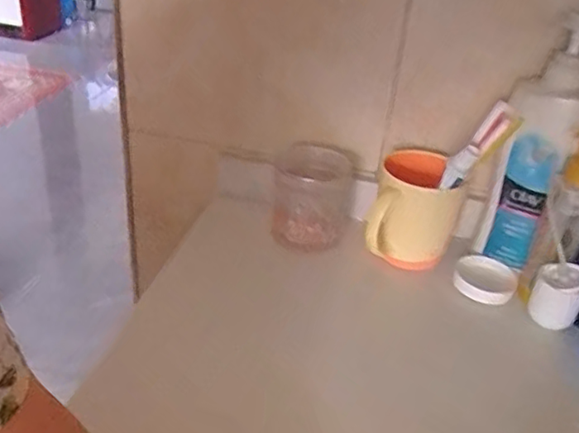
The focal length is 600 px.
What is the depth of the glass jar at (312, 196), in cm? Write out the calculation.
Edges: (312, 143), (312, 251)
Actual span ≈ 11.6 cm
Span in the image = 251 − 143 = 108 px
Distance = focal length × actual span / span in the image = 600 × 11.6 / 108 = 64.4 cm
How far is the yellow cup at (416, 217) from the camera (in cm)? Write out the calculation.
Edges: (433, 152), (399, 268)
Actual span ≈ 12.6 cm
Span in the image = √((433 − 399)² + (268 − 152)²) = 121 px
Distance = focal length × actual span / span in the image = 600 × 12.6 / 121 = 62.5 cm
